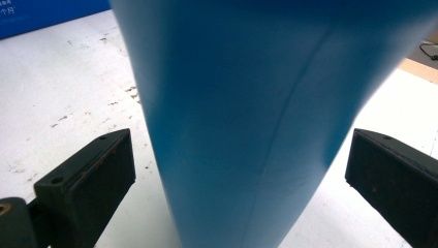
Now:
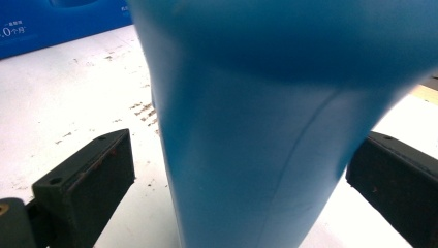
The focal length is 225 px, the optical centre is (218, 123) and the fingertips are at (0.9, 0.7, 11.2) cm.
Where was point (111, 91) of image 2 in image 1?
[106, 74]
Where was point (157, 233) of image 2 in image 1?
[154, 213]
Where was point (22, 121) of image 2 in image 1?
[16, 105]
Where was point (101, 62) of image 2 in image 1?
[96, 44]
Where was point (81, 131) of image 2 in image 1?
[76, 114]
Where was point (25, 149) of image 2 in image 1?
[20, 132]
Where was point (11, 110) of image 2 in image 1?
[6, 93]
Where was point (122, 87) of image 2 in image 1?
[118, 69]
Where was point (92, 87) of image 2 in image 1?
[87, 69]
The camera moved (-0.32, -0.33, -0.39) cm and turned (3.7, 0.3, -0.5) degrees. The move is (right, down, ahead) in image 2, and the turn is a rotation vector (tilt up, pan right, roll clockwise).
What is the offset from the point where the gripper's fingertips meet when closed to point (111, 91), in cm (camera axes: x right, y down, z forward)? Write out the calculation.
In image 1: (106, 74)
Lens distortion: small
Without the rotation = (106, 74) rotated by (-3.7, -0.3, 0.5) degrees = (106, 88)
Disparity in x = 106 - 111 = -5 px, too small to triangulate
Depth by eye ≈ 25.9 cm
Right of the camera = (x - centre x) × depth / focal length = (111 - 218) × 25.9 / 225 = -12.3 cm
Down from the camera = (y - centre y) × depth / focal length = (91 - 123) × 25.9 / 225 = -3.7 cm
From the fingertips = (right, down, depth) - fingertips = (-12.3, -3.7, 25.9) - (0.9, 0.7, 11.2) = (-13.2, -4.4, 14.7) cm
Between the fingers? no
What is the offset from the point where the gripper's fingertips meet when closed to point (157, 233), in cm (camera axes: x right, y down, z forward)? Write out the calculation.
In image 1: (154, 213)
Lens distortion: small
Without the rotation = (154, 213) rotated by (-3.7, -0.3, 0.5) degrees = (150, 230)
Disparity in x = 150 - 157 = -7 px, too small to triangulate
Depth by eye ≈ 15.3 cm
Right of the camera = (x - centre x) × depth / focal length = (157 - 218) × 15.3 / 225 = -4.1 cm
Down from the camera = (y - centre y) × depth / focal length = (233 - 123) × 15.3 / 225 = 7.5 cm
From the fingertips = (right, down, depth) - fingertips = (-4.1, 7.5, 15.3) - (0.9, 0.7, 11.2) = (-5.0, 6.8, 4.1) cm
Between the fingers? no
